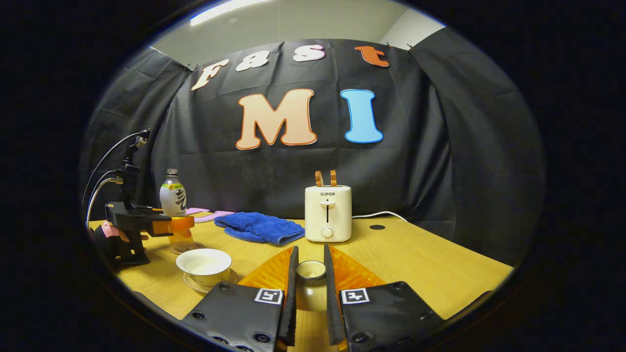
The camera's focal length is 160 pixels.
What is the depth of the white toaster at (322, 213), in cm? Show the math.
Actual span ≈ 12.1 cm
Edges: (305, 213), (351, 213)
Span in pixels = 351 - 305 = 46 px
Distance from the camera = focal length × actual span / span in pixels = 160 × 12.1 / 46 = 42.1 cm
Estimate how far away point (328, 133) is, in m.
0.635
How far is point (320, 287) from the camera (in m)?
0.090
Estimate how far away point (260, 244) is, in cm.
38.0
